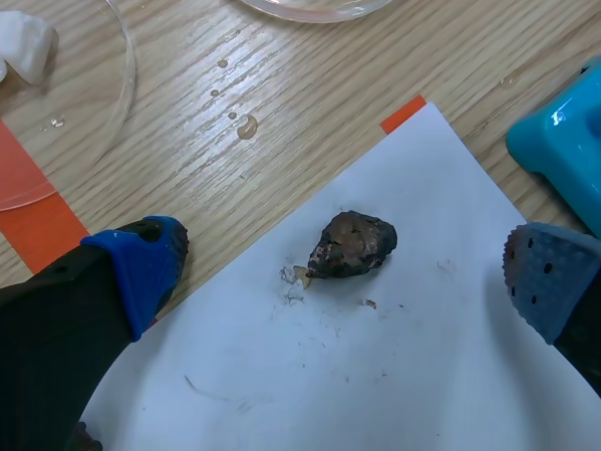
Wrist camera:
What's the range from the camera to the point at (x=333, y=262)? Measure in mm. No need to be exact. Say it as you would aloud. one hundred nine millimetres
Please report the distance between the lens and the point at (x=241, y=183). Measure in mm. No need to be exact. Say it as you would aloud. one hundred twenty-eight millimetres
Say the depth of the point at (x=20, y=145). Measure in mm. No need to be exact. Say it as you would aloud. one hundred twenty-three millimetres
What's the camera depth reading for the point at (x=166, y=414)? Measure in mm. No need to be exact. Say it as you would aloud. one hundred thirteen millimetres
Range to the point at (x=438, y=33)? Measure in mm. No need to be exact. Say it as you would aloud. one hundred forty-five millimetres
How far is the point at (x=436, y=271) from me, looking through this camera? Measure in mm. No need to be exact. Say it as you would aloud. one hundred twenty-nine millimetres
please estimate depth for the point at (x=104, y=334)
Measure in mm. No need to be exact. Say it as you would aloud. eighty-five millimetres
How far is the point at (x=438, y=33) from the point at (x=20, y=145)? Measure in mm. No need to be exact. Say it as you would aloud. one hundred forty-eight millimetres
